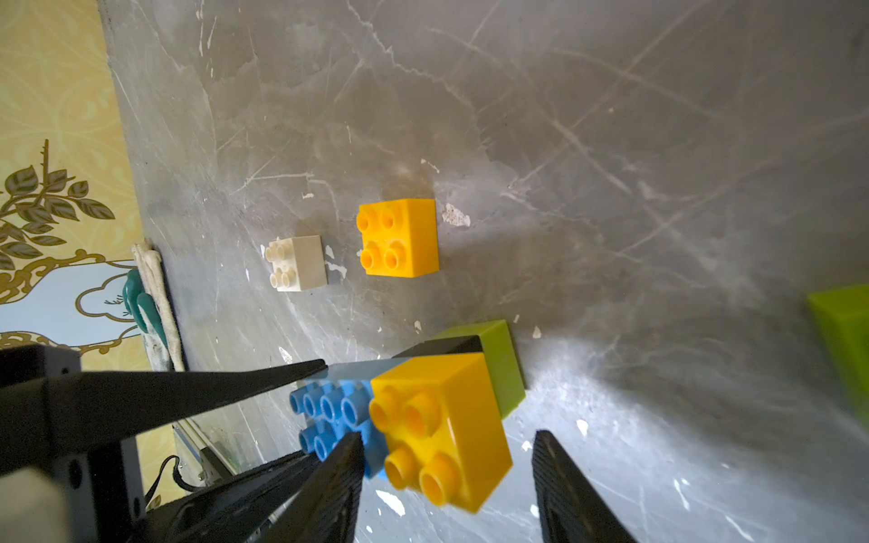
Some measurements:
Query: Side of the lime green brick at (493, 332) with respect to the end effector: left or right?
Result: right
Query: How much up-down offset separates the lime green brick at (493, 332) from the TCP's approach line in the tool frame? Use inches.
Result: 0.8in up
Query: For the TCP to reach the blue brick at (333, 397), what translation is needed in the TCP frame? Use inches.
Result: 1.4in left / 0.4in up / 0.3in forward
Query: The lime green brick at (493, 332): how far in front of the fingers, along the direction the hand points? Use inches.
Result: ~1.1in
Query: How far from the camera would you say the yellow brick at (456, 459) is? Use inches.
Result: ~2.8in
